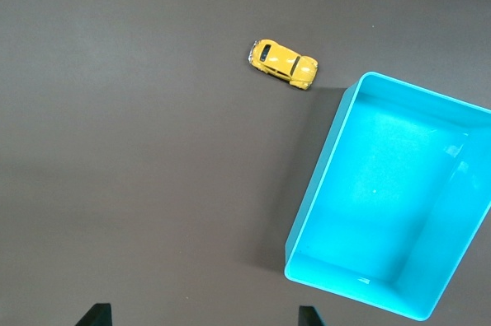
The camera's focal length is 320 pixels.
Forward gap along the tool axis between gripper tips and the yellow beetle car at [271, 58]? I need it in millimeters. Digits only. 361
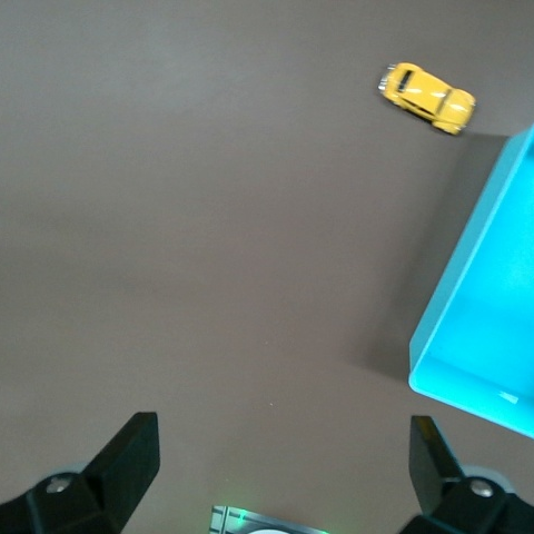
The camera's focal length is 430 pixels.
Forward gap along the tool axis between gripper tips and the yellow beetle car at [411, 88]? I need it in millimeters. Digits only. 356
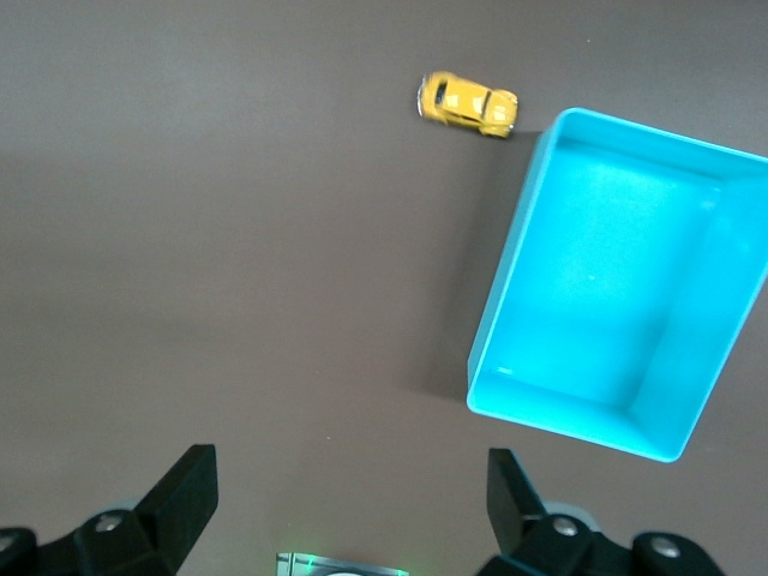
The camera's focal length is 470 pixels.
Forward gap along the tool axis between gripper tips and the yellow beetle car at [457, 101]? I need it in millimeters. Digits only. 367
